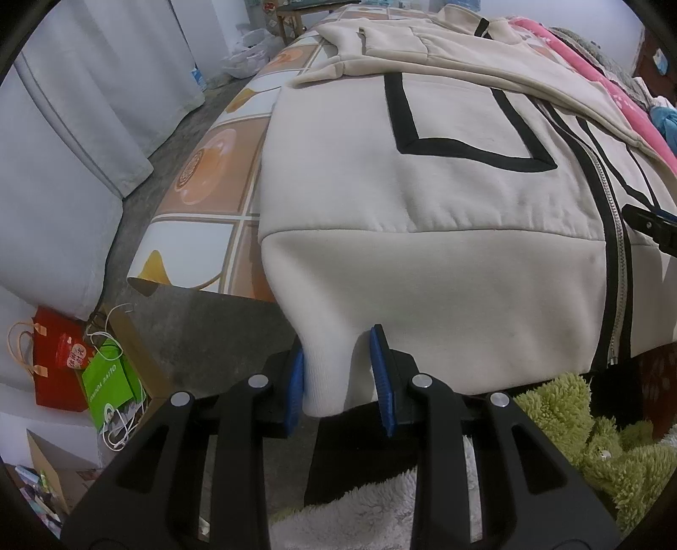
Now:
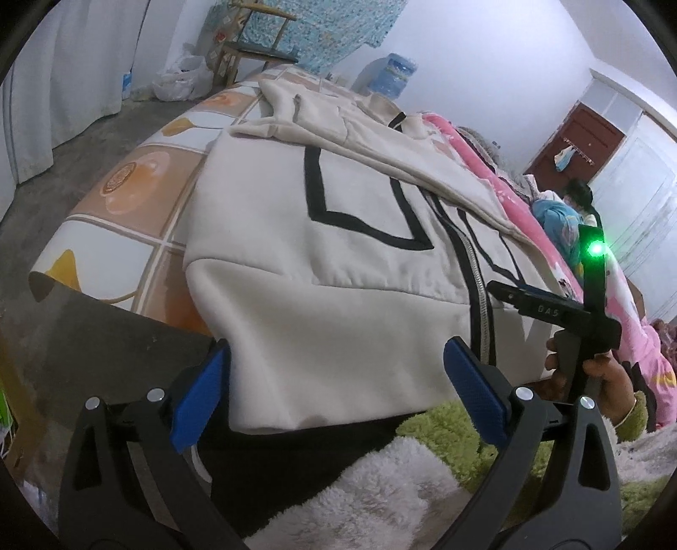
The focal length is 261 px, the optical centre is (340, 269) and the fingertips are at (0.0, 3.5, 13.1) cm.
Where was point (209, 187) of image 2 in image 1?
[275, 148]
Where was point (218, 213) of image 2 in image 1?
[289, 173]
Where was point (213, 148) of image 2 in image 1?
[274, 107]
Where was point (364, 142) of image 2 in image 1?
[450, 55]
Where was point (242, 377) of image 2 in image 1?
[320, 360]
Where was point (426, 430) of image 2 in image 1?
[532, 415]
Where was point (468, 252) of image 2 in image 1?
[597, 170]
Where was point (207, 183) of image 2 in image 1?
[273, 145]
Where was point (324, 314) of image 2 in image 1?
[424, 270]
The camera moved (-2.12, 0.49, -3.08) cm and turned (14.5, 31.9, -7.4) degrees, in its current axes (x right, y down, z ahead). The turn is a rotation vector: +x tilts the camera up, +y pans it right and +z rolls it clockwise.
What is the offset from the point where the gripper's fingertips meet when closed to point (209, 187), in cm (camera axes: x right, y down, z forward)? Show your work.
Match in image 1: (275, 148)
Lens distortion: too large to triangulate
Estimated depth ≈ 14.9 cm
Right of the camera ≈ -8.6 cm
Down from the camera ≈ -5.4 cm
Offset = (right, down, depth) − fingertips = (-8.6, -5.4, 14.9) − (0.0, 3.5, 13.1) = (-8.6, -8.9, 1.8) cm
Between the fingers? no
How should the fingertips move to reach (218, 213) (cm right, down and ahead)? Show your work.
Match in image 1: (289, 173)
Lens distortion: too large to triangulate
Estimated depth ≈ 14.3 cm
Right of the camera ≈ -7.4 cm
Down from the camera ≈ -3.4 cm
Offset = (right, down, depth) − fingertips = (-7.4, -3.4, 14.3) − (0.0, 3.5, 13.1) = (-7.4, -6.9, 1.2) cm
Between the fingers? no
